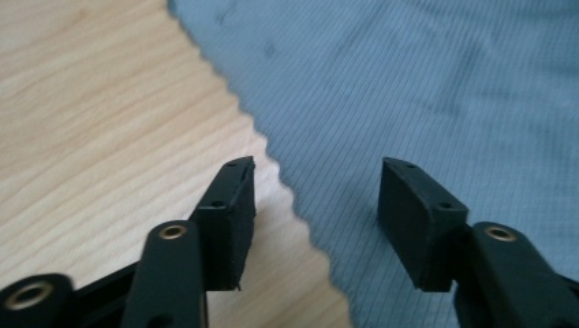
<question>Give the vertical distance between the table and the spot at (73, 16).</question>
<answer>Its height is 0.0 centimeters.</answer>
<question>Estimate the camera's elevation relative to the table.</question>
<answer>It's 10.8 centimeters up.</answer>
